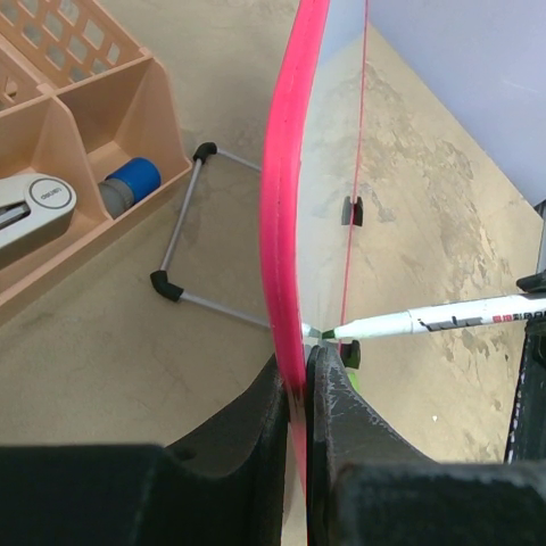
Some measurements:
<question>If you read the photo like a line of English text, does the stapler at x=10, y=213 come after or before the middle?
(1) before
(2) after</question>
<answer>(1) before</answer>
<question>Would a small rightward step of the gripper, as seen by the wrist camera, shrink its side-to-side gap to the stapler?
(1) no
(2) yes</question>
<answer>(1) no</answer>
